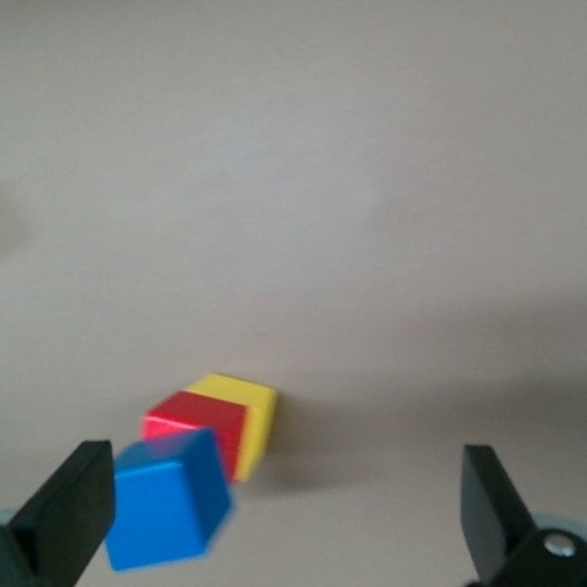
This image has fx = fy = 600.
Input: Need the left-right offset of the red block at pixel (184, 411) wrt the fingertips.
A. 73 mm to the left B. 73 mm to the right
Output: A
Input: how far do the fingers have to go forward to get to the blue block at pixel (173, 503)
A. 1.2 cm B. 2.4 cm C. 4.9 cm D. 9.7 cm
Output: D
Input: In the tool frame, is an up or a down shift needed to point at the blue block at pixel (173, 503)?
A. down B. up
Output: A
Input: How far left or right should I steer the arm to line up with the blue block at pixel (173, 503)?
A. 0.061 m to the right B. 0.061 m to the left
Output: B
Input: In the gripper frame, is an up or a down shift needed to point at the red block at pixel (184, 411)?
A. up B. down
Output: B
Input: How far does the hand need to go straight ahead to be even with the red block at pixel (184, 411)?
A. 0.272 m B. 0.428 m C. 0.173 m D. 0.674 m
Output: C
